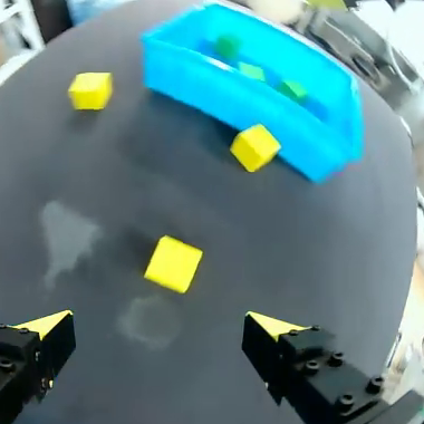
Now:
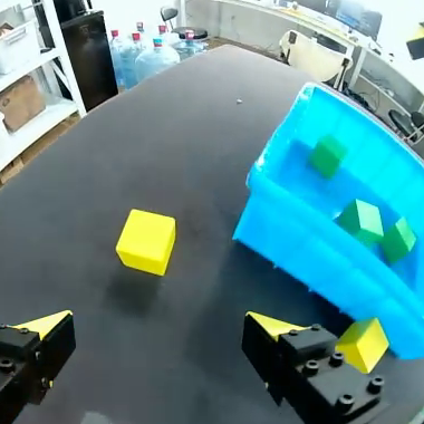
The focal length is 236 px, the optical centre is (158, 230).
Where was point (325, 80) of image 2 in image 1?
[286, 22]
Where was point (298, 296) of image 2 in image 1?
[198, 119]
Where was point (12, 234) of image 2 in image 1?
[1, 114]
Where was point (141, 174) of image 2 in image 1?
[90, 66]
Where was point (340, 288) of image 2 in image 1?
[222, 102]
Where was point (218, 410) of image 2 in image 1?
[143, 187]
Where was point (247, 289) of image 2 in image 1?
[158, 114]
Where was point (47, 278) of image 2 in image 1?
[26, 128]
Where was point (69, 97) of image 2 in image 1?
[30, 47]
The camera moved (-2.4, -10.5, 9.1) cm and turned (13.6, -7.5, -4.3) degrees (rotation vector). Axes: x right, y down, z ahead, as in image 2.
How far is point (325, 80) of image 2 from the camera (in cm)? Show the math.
In image 1: (286, 22)
Lens distortion: too large to triangulate
Depth by eye ≈ 103.6 cm
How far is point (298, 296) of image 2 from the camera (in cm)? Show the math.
In image 1: (198, 119)
Lens distortion: too large to triangulate
Depth by eye ≈ 14.7 cm
